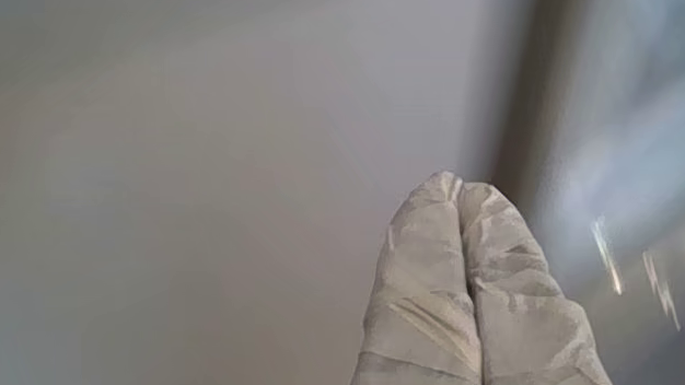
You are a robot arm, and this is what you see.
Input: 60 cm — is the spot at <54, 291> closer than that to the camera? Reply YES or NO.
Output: YES
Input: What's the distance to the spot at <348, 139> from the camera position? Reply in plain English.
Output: The estimated depth of the spot at <348, 139> from the camera is 31.7 cm.
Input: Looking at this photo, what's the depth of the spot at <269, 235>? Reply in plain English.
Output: From the viewpoint of this photo, the spot at <269, 235> is 31.6 cm away.
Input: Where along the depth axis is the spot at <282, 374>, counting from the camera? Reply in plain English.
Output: The spot at <282, 374> is at a depth of 39.0 cm.
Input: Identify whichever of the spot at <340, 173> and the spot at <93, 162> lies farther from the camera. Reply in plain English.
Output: Seen from the camera, of the spot at <340, 173> and the spot at <93, 162> the further one is the spot at <340, 173>.
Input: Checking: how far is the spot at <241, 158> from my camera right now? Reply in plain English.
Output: Looking through the camera, the spot at <241, 158> is about 27.8 cm away.
